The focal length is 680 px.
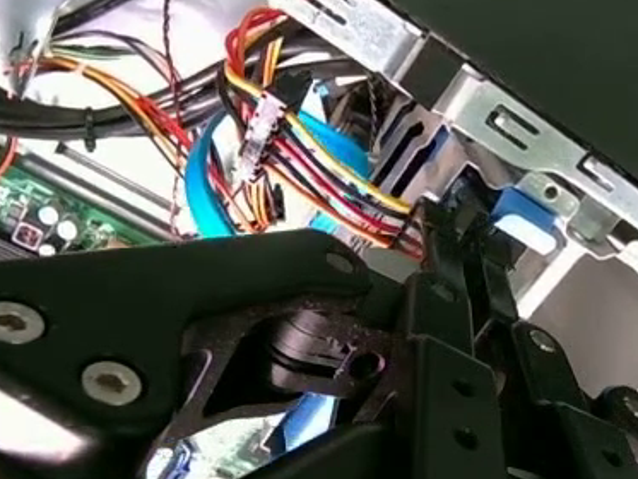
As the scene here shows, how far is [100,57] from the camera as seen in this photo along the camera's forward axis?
0.291 meters

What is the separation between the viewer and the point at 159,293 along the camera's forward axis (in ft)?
0.288

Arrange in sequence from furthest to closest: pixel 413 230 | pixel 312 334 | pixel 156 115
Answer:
1. pixel 156 115
2. pixel 413 230
3. pixel 312 334

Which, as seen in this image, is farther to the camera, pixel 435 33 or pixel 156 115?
pixel 156 115

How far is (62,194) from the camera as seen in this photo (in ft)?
1.061

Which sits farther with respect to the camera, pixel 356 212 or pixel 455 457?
pixel 356 212

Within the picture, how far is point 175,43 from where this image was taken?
305 mm

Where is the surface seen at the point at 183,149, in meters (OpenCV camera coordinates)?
(-0.046, -0.031, 0.248)

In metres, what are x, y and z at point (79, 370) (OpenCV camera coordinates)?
(-0.024, 0.014, 0.072)

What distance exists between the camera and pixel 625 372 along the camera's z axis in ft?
0.645

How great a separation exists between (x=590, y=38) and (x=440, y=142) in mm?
72

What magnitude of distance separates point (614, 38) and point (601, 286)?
0.456 feet

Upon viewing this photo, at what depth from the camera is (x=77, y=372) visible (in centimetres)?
7.1

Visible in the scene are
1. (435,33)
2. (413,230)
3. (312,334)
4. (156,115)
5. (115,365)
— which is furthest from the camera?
(156,115)

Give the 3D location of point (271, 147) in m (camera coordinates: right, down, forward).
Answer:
(-0.010, -0.020, 0.159)

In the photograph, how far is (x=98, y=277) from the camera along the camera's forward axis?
86 millimetres

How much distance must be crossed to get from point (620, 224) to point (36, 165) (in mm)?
258

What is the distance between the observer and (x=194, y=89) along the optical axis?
259 mm

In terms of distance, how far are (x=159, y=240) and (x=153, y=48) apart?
88 millimetres

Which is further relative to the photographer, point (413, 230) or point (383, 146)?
point (383, 146)

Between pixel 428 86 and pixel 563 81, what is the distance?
0.028m

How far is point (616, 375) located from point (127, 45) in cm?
23.0

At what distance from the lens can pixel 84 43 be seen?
0.297 meters
